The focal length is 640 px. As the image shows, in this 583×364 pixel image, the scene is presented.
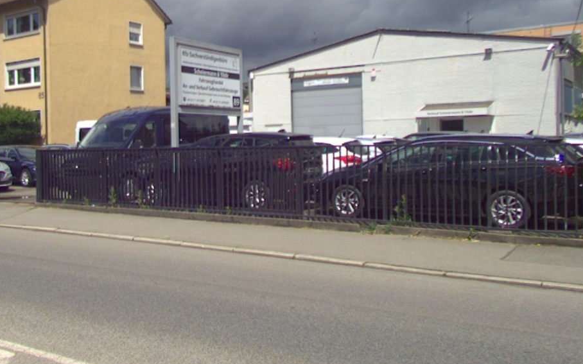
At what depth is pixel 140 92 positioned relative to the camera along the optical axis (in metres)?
37.9

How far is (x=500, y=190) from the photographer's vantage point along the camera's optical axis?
10.9m

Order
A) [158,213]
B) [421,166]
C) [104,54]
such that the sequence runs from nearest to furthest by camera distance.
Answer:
[421,166] < [158,213] < [104,54]

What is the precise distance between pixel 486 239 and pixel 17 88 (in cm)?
2951

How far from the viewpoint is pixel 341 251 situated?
30.6 ft

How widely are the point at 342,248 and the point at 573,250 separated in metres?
2.93

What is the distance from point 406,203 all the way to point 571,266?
3040 millimetres

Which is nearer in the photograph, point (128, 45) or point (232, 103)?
point (232, 103)

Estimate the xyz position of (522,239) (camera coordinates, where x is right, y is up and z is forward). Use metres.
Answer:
(3.16, -0.77, 9.86)

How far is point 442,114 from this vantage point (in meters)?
29.7

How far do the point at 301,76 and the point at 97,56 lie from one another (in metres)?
11.4

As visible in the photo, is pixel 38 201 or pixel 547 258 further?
pixel 38 201

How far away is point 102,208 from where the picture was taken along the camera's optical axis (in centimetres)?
1360

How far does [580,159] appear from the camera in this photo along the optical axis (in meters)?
10.6

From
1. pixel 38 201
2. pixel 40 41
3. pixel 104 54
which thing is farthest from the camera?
pixel 104 54

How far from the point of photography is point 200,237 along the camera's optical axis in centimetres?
1059

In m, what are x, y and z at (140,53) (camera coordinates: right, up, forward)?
(-9.13, 7.60, 37.78)

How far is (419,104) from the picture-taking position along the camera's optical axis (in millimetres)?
31667

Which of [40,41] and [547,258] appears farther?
[40,41]

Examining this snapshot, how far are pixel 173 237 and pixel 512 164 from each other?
5.23 metres

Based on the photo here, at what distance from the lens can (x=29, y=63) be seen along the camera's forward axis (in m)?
32.4

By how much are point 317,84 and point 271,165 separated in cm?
2263

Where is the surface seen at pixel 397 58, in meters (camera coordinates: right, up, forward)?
(4.98, 5.82, 32.02)
